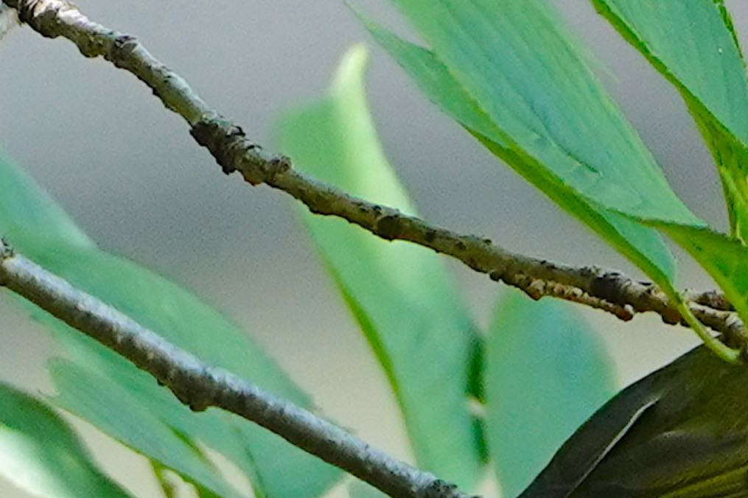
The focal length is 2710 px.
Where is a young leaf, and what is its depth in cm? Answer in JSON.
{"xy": [390, 276], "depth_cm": 40.2}
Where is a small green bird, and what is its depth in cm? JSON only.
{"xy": [708, 456], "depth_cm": 43.5}
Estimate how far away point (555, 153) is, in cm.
26.2
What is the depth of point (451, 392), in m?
0.404
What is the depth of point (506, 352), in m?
0.403
